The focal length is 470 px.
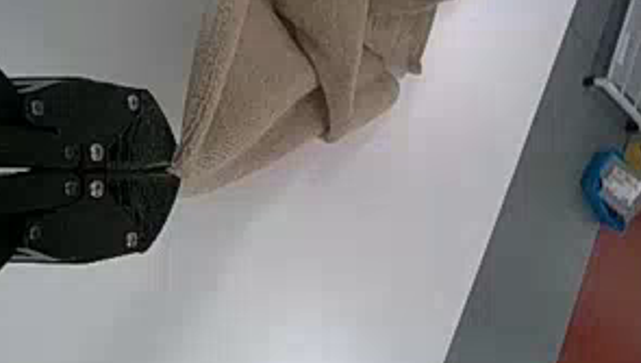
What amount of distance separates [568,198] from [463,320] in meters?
0.704

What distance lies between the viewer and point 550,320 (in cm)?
187.5

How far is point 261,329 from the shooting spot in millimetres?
373

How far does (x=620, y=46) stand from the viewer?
1.851m

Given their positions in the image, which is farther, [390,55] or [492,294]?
[492,294]

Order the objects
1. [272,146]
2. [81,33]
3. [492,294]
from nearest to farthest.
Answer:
[81,33]
[272,146]
[492,294]

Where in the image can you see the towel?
(305, 40)

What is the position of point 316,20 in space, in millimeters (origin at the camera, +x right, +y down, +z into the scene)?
(-3, -115, 335)

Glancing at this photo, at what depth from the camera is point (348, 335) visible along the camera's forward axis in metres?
0.413

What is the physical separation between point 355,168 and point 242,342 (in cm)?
16.6

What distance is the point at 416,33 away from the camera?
0.418m

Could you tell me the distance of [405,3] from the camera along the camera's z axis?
1.289ft

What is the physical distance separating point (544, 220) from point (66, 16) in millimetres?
1849

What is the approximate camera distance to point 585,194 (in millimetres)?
1932

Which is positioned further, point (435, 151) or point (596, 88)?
point (596, 88)

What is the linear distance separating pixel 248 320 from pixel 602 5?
7.056ft

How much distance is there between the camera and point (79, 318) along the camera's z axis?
30.7 centimetres

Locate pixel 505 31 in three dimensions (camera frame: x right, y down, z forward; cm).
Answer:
(19.4, -15.8, 48.3)
